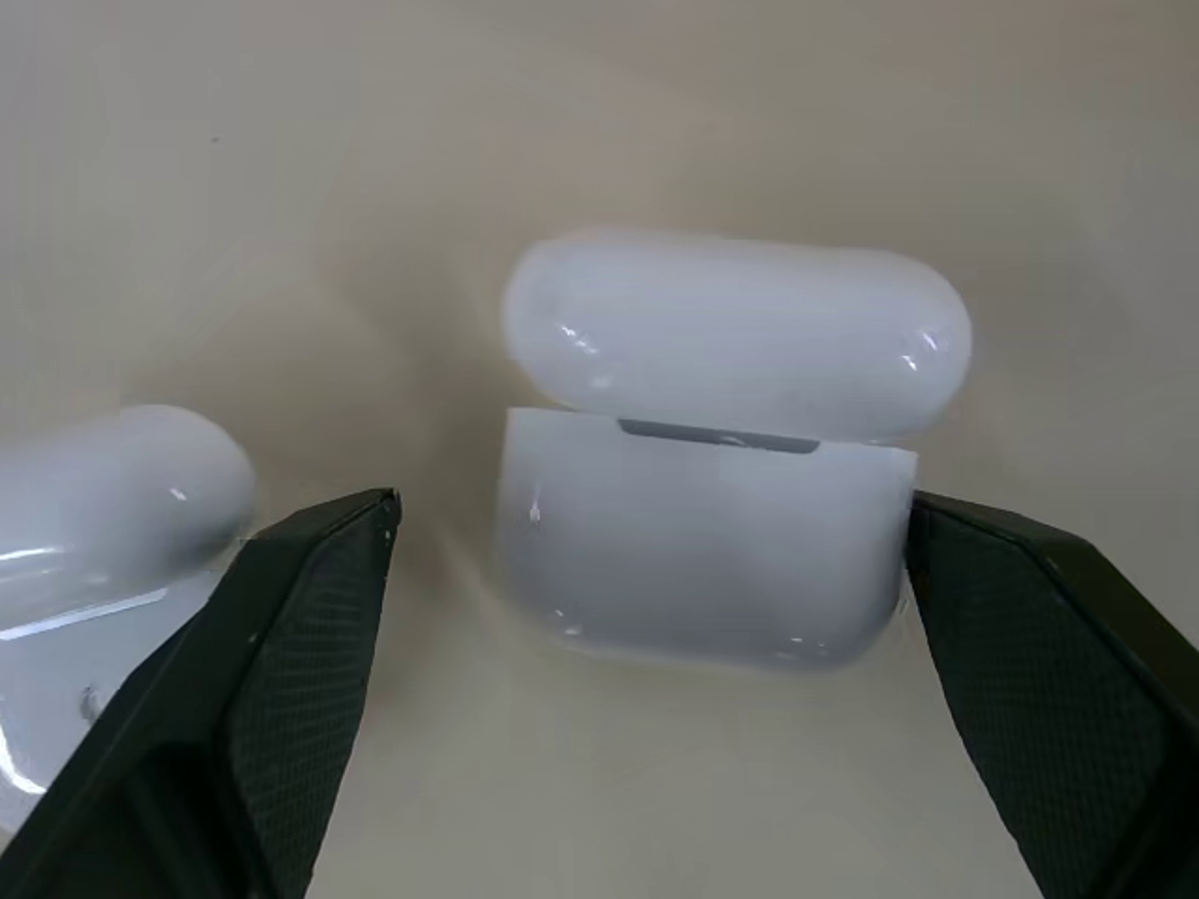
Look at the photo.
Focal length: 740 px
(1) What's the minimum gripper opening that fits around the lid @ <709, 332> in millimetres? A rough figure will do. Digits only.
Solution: 19
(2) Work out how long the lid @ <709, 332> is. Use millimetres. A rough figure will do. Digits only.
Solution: 48
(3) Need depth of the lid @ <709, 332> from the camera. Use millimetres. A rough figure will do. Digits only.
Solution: 74
